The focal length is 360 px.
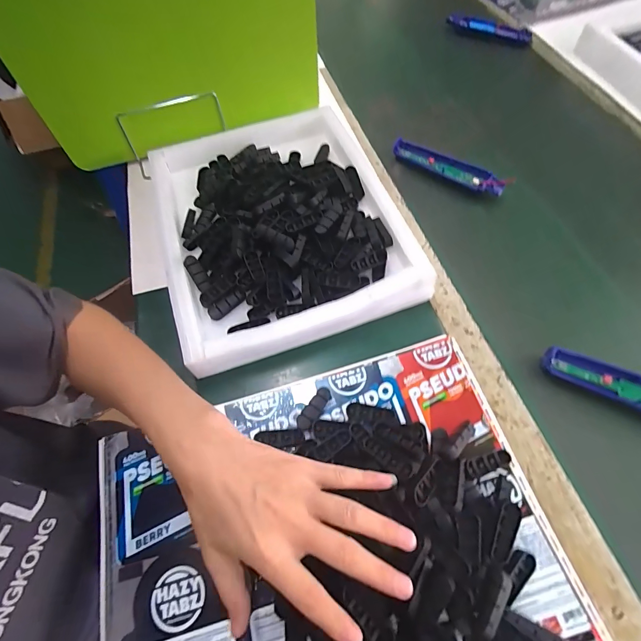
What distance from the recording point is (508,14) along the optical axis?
0.830 m

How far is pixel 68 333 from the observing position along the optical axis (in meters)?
0.335

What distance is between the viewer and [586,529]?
1.064 feet

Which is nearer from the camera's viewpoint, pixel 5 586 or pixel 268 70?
pixel 5 586

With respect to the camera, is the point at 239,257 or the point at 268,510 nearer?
the point at 268,510

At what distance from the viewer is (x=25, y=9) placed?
35.4 centimetres

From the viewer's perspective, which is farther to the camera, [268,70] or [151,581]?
[268,70]

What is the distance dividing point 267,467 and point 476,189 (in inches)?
18.55

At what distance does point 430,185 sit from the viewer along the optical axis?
55.7 centimetres

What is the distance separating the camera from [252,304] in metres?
0.404

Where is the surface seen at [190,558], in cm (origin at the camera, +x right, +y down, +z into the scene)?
(-11.2, 20.6, 31.3)

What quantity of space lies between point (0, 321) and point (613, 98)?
91.0 cm

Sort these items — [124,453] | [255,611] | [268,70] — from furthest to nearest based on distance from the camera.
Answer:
[268,70] > [124,453] > [255,611]

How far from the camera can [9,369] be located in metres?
0.287

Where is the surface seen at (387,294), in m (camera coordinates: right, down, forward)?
(0.075, -0.029, 0.406)

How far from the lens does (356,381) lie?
38.5 cm

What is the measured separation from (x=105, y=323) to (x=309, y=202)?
27.0 centimetres

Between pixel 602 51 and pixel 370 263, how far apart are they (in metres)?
0.598

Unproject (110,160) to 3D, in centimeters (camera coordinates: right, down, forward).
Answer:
(-33.9, -25.8, 58.6)

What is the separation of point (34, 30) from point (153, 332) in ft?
1.092

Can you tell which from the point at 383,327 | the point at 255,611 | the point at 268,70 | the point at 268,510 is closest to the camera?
the point at 268,510

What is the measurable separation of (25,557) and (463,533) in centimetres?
34.8

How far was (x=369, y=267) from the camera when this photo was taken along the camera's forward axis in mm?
423
